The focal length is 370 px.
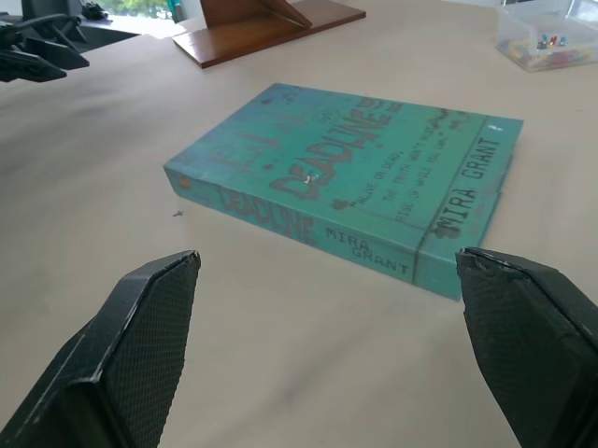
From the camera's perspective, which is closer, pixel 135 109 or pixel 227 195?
pixel 227 195

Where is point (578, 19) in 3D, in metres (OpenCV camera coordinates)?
(0.345, -0.254, 0.445)

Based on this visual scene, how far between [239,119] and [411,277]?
22.2 cm

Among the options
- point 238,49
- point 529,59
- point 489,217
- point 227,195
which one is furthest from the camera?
point 238,49

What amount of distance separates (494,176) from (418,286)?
96 mm

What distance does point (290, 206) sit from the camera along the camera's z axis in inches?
9.66

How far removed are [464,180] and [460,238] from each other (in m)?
0.057

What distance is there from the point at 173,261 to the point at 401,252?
6.06 inches

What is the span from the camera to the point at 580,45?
399 millimetres

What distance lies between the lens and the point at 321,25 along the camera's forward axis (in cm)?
58.2

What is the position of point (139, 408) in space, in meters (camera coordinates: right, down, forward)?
(-0.028, 0.032, 0.063)

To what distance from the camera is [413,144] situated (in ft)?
0.931

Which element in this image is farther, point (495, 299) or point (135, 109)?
point (135, 109)

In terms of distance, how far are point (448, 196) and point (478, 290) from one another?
163mm

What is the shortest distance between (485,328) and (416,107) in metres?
0.276

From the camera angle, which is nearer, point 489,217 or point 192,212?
point 489,217

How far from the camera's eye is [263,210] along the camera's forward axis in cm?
26.3

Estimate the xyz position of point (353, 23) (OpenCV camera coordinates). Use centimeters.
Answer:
(9.1, -33.0, 59.2)

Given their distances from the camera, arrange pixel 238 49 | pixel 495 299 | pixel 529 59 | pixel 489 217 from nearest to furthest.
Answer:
pixel 495 299
pixel 489 217
pixel 529 59
pixel 238 49

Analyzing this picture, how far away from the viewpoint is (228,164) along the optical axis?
29.2 centimetres

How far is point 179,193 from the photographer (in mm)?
316

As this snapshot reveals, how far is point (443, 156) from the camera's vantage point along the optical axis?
26.8 cm

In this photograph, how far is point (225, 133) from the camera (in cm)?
32.9
